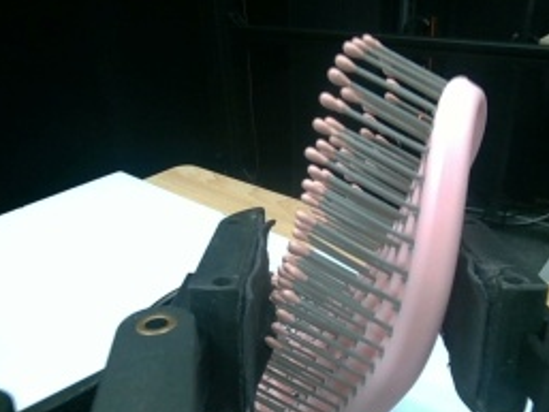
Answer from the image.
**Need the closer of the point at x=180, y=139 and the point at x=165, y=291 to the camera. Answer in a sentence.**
Looking at the point at x=180, y=139 and the point at x=165, y=291, the camera sits closer to the point at x=165, y=291.

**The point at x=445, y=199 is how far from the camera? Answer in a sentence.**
The photo places the point at x=445, y=199 at a depth of 0.07m.

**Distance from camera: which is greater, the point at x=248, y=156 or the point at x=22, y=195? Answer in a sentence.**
Comparing the point at x=22, y=195 and the point at x=248, y=156, the more distant object is the point at x=248, y=156.

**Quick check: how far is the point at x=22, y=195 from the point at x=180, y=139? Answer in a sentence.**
Measured in 3D, the distance from the point at x=22, y=195 to the point at x=180, y=139 is 0.47m.

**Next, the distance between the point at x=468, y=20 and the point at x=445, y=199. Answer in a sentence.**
From the point at x=468, y=20 to the point at x=445, y=199 it is 1.88m.

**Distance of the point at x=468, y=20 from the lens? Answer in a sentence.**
The point at x=468, y=20 sits 1.68m from the camera.

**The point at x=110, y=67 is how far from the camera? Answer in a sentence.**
The point at x=110, y=67 has a depth from the camera of 1.27m.

